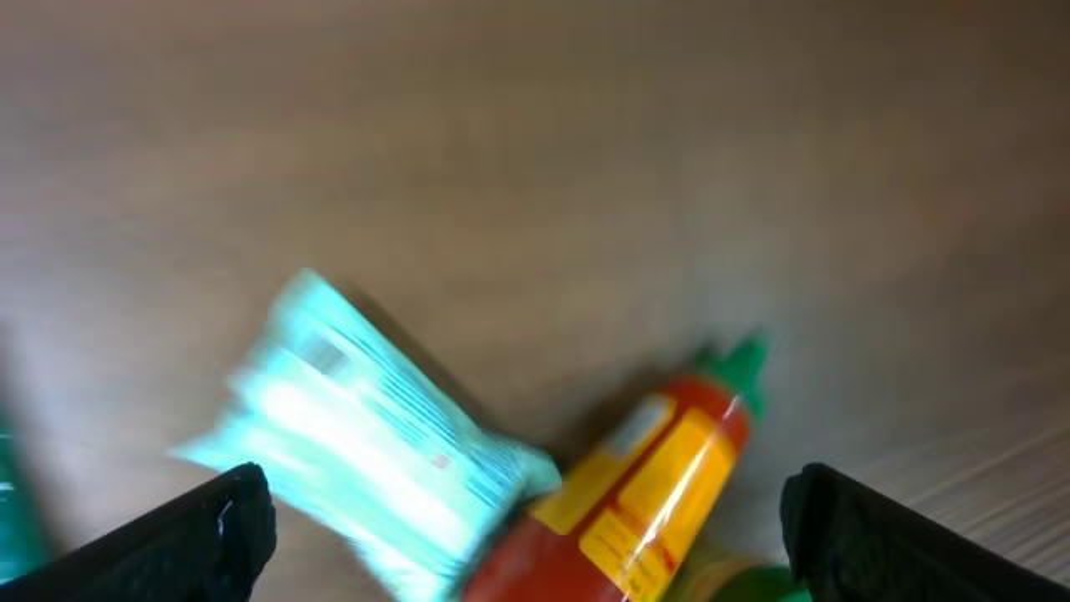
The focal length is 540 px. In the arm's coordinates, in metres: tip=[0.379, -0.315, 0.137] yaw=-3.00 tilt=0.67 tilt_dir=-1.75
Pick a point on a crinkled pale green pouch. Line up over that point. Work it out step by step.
Crinkled pale green pouch: pixel (377, 459)
Going straight down, the gripper lands at: (460, 443)
Error right in the picture ~ -0.030 m
Error up in the picture ~ -0.005 m
Picture right, in the arm's axes = (cos(yaw), sin(yaw)) = (cos(-3.00), sin(-3.00)) = (-0.990, -0.141)
Picture up, in the arm's axes = (-sin(yaw), cos(yaw)) = (0.141, -0.990)
Move = error right * picture right + error up * picture up = -0.030 * (-0.990, -0.141) + (-0.005) * (0.141, -0.990) = (0.029, 0.009) m
New position = tip + move = (0.379, -0.315) + (0.029, 0.009) = (0.408, -0.306) m
Length of the move = sqrt(0.029**2 + 0.009**2) = 0.030 m
Lined up already (within 0.02 m)? 0.030 >= 0.02, so no
